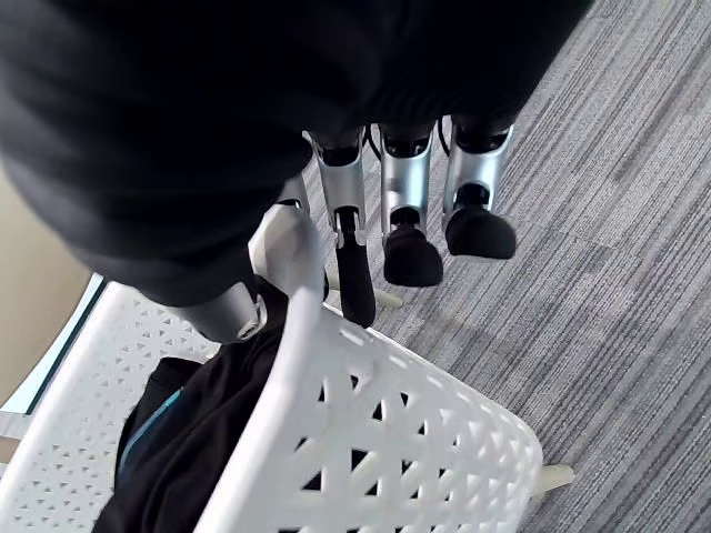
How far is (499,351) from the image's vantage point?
23.41 inches

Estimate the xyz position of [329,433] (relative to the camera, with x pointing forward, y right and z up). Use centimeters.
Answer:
(11.2, -0.3, -4.8)

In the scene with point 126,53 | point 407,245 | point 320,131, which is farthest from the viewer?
point 407,245

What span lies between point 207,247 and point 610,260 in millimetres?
661

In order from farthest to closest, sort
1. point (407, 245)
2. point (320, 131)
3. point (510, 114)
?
point (407, 245) > point (510, 114) > point (320, 131)

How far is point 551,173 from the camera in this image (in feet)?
2.106

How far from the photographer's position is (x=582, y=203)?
59.8 cm

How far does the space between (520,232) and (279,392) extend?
2.146ft

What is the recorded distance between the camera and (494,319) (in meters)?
0.614

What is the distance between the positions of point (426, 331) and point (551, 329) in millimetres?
206

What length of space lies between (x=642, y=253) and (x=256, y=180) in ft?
2.185

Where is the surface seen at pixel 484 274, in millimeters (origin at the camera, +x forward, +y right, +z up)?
(649, 270, 17)

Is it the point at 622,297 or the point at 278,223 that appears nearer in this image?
the point at 278,223

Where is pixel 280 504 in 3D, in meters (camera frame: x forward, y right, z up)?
(0.100, -0.017, -0.063)

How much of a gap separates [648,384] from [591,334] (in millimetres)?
91

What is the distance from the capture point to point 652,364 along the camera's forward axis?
0.485m

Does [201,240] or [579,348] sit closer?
[201,240]

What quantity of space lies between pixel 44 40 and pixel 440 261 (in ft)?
0.387

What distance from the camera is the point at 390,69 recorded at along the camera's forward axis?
0.062m

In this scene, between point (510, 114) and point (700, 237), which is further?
point (700, 237)

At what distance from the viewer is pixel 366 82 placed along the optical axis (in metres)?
0.061

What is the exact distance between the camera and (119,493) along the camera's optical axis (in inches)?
5.85

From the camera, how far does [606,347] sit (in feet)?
1.707
